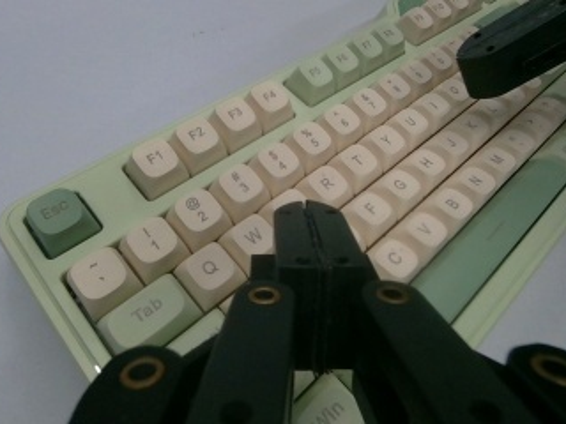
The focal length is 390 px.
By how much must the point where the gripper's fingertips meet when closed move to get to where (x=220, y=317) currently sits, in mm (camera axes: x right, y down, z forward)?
(-24, 25, 5)

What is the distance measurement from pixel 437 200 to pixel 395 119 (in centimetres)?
4.5

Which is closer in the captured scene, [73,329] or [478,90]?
[73,329]

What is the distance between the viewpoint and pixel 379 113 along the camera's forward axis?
0.175 meters

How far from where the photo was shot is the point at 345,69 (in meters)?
0.184

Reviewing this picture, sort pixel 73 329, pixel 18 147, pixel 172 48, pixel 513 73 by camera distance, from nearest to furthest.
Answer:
pixel 73 329 → pixel 513 73 → pixel 18 147 → pixel 172 48

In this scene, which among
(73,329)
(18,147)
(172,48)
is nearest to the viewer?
(73,329)

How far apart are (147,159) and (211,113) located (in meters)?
0.042

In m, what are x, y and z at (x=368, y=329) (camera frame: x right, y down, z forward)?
(0.015, 0.020, 0.067)

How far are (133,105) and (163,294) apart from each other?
0.131 meters

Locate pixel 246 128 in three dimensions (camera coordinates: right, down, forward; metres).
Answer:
(-0.015, -0.034, 0.156)

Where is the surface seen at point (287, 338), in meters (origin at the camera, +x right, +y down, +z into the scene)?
(0.001, 0.020, 0.060)

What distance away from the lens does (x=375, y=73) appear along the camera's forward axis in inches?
7.80

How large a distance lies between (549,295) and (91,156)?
0.718 feet

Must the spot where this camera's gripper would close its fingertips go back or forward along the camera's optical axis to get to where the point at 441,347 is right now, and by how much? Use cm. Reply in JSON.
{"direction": "back", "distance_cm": 5.6}

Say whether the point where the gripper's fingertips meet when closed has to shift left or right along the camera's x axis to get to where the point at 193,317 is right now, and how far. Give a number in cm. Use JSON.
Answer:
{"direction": "left", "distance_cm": 3.2}

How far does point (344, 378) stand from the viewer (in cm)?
11.0

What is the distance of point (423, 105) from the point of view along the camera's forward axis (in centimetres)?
18.5

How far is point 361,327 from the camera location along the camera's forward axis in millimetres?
71

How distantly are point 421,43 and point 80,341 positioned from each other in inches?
8.73

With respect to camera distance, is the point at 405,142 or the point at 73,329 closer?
the point at 73,329

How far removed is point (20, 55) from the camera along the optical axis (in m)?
0.218

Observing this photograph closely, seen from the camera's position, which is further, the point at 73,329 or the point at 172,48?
the point at 172,48

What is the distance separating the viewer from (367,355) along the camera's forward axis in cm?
7.0

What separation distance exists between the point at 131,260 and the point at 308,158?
7.7 centimetres

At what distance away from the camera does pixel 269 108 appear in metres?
0.162

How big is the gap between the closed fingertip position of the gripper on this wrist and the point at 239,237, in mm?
26
